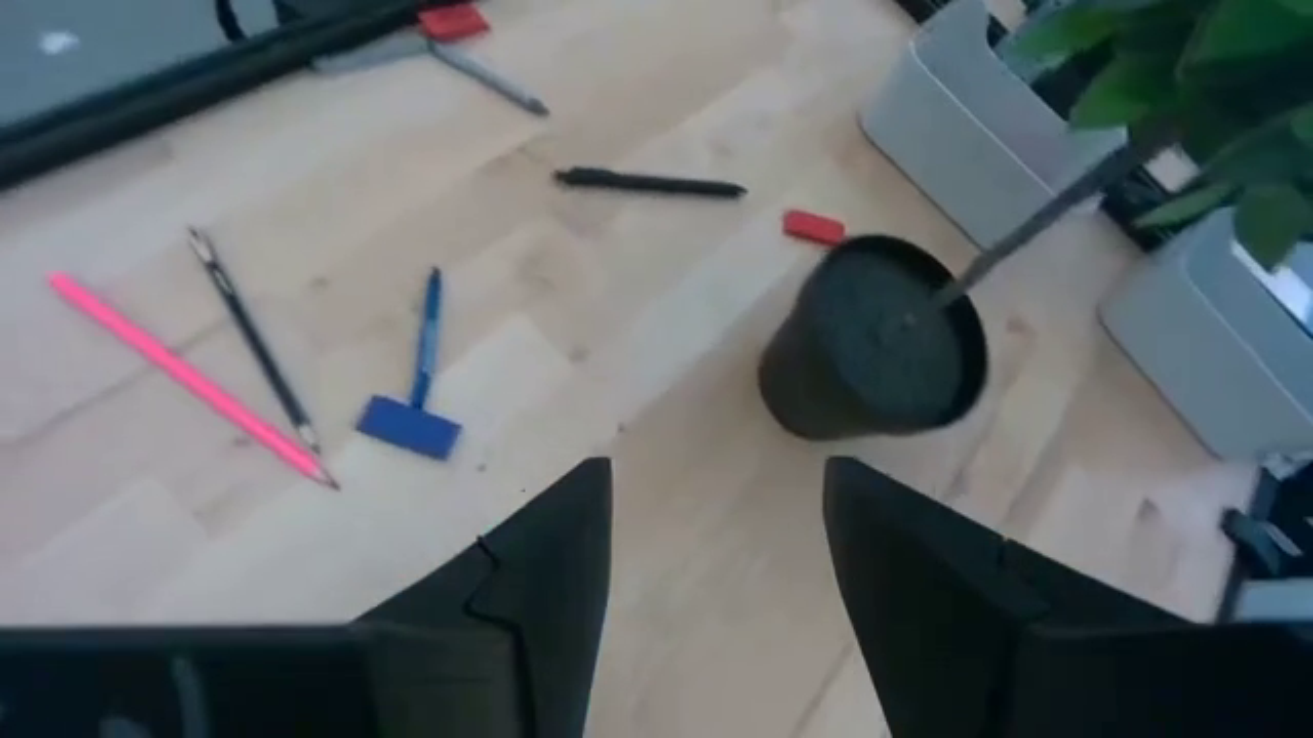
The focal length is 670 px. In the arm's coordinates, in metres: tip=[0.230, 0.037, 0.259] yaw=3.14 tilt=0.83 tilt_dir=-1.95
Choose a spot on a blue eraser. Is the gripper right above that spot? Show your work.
Blue eraser: at (399, 423)
Where the gripper would land: (489, 604)
Gap right in the image ≈ -0.057 m
Gap up in the image ≈ 0.090 m
Image right, in the arm's axes = (cos(yaw), sin(yaw)) = (cos(3.14), sin(3.14)) = (-1.000, 0.002)
Image up, in the arm's axes = (-sin(yaw), cos(yaw)) = (-0.002, -1.000)
Move = gap right × image right + gap up × image up = -0.057 × (-1.000, 0.002) + 0.090 × (-0.002, -1.000) = (0.057, -0.090) m
Target = tip + move = (0.230, 0.037) + (0.057, -0.090) = (0.287, -0.053) m
Length of the move = √(0.057² + (-0.090)²) = 0.107 m
Lined up (within 0.02 m)? 0.107 ≥ 0.02, so no
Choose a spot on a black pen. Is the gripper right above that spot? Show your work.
Black pen: at (197, 238)
Where the gripper would land: (489, 604)
Gap right in the image ≈ -0.173 m
Gap up in the image ≈ 0.182 m
Image right, in the arm's axes = (cos(yaw), sin(yaw)) = (cos(3.14), sin(3.14)) = (-1.000, 0.002)
Image up, in the arm's axes = (-sin(yaw), cos(yaw)) = (-0.002, -1.000)
Move = gap right × image right + gap up × image up = -0.173 × (-1.000, 0.002) + 0.182 × (-0.002, -1.000) = (0.173, -0.182) m
Target = tip + move = (0.230, 0.037) + (0.173, -0.182) = (0.403, -0.145) m
Length of the move = √(0.173² + (-0.182)²) = 0.251 m
Lined up (within 0.02 m)? 0.251 ≥ 0.02, so no
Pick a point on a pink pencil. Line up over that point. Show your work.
Pink pencil: at (74, 294)
Where the gripper would land: (489, 604)
Gap right in the image ≈ -0.215 m
Gap up in the image ≈ 0.139 m
Image right, in the arm's axes = (cos(yaw), sin(yaw)) = (cos(3.14), sin(3.14)) = (-1.000, 0.002)
Image up, in the arm's axes = (-sin(yaw), cos(yaw)) = (-0.002, -1.000)
Move = gap right × image right + gap up × image up = -0.215 × (-1.000, 0.002) + 0.139 × (-0.002, -1.000) = (0.215, -0.139) m
Target = tip + move = (0.230, 0.037) + (0.215, -0.139) = (0.445, -0.102) m
Length of the move = √(0.215² + (-0.139)²) = 0.256 m
Lined up to begin with (within 0.02 m)? 0.256 ≥ 0.02, so no
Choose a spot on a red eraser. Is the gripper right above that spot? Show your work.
Red eraser: at (809, 226)
Where the gripper would land: (489, 604)
Gap right in the image ≈ 0.212 m
Gap up in the image ≈ 0.280 m
Image right, in the arm's axes = (cos(yaw), sin(yaw)) = (cos(3.14), sin(3.14)) = (-1.000, 0.002)
Image up, in the arm's axes = (-sin(yaw), cos(yaw)) = (-0.002, -1.000)
Move = gap right × image right + gap up × image up = 0.212 × (-1.000, 0.002) + 0.280 × (-0.002, -1.000) = (-0.213, -0.280) m
Target = tip + move = (0.230, 0.037) + (-0.213, -0.280) = (0.017, -0.243) m
Length of the move = √((-0.213)² + (-0.280)²) = 0.352 m
Lined up (within 0.02 m)? 0.352 ≥ 0.02, so no
